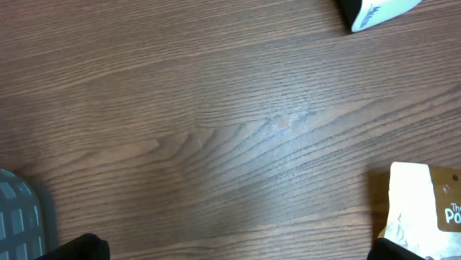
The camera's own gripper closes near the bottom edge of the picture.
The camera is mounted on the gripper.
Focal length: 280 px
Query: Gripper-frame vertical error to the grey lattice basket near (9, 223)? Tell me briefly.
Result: It's 8.4 cm down in the gripper's frame.
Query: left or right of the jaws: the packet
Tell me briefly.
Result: right
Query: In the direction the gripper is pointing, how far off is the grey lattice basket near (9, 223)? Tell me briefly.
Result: About 11.1 cm, forward only.
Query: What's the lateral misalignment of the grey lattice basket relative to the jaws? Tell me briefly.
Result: It comes to 19.2 cm left.
